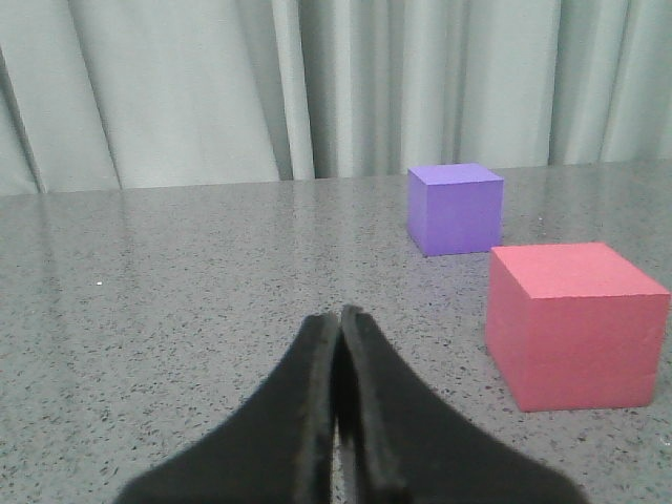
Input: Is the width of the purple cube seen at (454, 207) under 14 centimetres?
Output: Yes.
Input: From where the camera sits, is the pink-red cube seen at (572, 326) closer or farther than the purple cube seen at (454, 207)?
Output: Closer.
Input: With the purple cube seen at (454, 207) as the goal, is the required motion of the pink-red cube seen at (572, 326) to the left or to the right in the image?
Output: Left.
